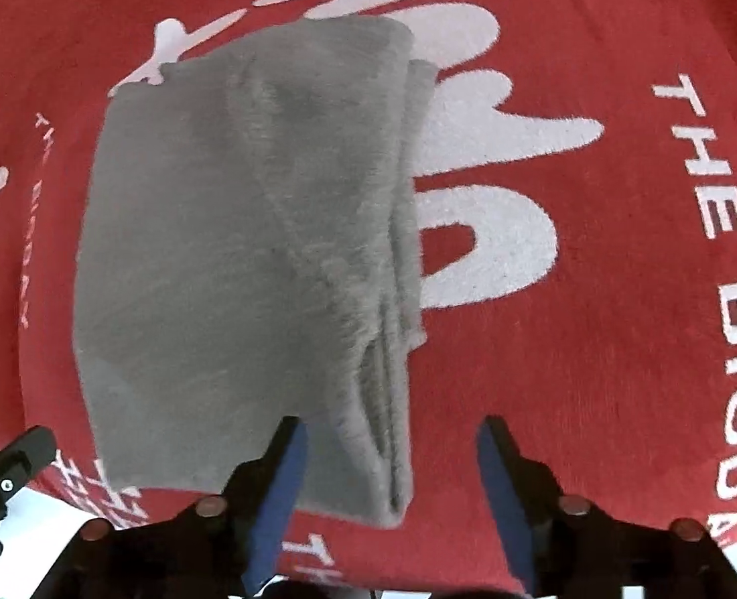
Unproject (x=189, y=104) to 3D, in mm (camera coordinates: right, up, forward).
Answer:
(-109, 118, 212)

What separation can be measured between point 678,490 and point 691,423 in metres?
0.039

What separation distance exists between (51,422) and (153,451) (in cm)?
25.9

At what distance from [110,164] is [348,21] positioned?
0.571 ft

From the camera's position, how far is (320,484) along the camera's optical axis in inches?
6.70

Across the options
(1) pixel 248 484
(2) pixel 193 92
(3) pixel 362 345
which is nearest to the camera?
(1) pixel 248 484

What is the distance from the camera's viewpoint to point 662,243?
16.7cm

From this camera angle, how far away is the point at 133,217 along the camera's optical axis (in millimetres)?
203

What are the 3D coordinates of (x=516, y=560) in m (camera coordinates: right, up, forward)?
(0.033, -0.058, 0.074)

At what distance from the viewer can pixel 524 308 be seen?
18.7cm

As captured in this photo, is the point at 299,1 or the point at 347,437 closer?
the point at 347,437

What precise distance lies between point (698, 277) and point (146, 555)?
24.4cm

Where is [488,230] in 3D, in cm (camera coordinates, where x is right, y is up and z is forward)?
(5.8, 3.4, 19.4)

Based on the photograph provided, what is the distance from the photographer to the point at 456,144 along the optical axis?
20.2 cm

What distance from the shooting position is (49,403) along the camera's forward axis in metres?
0.332

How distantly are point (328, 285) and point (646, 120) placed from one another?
0.191m

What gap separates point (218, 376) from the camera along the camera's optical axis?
7.25 inches

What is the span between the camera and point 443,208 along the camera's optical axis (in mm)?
202

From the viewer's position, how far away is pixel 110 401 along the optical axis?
0.664 ft

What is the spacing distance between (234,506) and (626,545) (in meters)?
0.086

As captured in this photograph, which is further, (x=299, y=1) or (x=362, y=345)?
(x=299, y=1)

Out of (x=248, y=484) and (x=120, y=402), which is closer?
(x=248, y=484)

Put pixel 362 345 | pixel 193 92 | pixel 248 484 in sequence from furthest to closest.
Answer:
pixel 193 92 > pixel 362 345 > pixel 248 484
